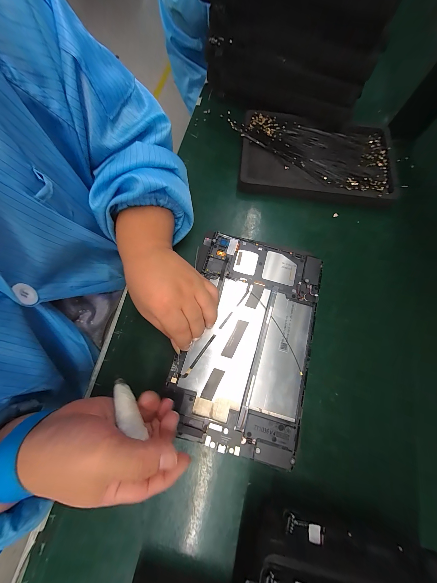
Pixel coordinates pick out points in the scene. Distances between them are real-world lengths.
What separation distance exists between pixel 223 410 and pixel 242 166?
0.342 metres

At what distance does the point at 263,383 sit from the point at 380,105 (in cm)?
53.3

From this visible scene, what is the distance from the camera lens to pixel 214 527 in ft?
0.687

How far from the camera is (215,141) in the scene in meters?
0.349

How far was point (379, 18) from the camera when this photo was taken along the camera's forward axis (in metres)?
0.230

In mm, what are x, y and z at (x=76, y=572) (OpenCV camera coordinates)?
(-141, 279, 201)

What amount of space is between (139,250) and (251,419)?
0.691ft

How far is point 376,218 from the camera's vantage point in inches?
12.29

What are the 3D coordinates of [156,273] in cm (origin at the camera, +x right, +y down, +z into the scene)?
(-6.1, -1.7, 19.9)

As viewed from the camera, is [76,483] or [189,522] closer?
[76,483]

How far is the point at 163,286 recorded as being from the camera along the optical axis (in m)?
0.195

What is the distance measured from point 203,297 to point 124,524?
251mm

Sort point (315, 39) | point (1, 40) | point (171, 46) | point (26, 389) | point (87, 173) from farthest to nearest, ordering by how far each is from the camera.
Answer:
point (171, 46), point (315, 39), point (87, 173), point (26, 389), point (1, 40)

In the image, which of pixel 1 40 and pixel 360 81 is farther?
pixel 360 81

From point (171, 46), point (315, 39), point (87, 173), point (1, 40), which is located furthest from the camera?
point (171, 46)

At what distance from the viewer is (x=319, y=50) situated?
0.907ft

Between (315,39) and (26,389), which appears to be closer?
(26,389)

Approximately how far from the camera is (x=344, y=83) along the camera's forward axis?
0.961 ft

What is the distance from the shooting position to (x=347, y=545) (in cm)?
17.4

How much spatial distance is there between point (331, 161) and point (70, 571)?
0.609 metres

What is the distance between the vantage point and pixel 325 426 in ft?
0.777

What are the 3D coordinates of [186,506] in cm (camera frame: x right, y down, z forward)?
(-3.3, 22.7, 21.4)

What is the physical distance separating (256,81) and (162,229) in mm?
314
